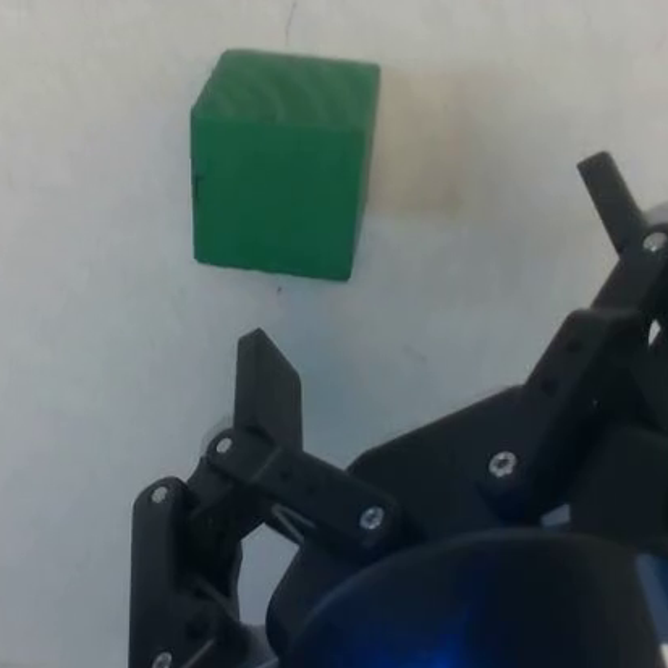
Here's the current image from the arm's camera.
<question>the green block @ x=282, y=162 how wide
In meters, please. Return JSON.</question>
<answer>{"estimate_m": 0.050}</answer>
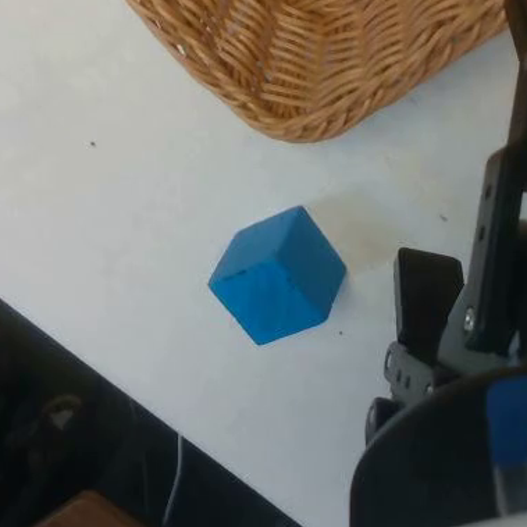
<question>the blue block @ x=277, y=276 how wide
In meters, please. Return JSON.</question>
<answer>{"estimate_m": 0.068}</answer>
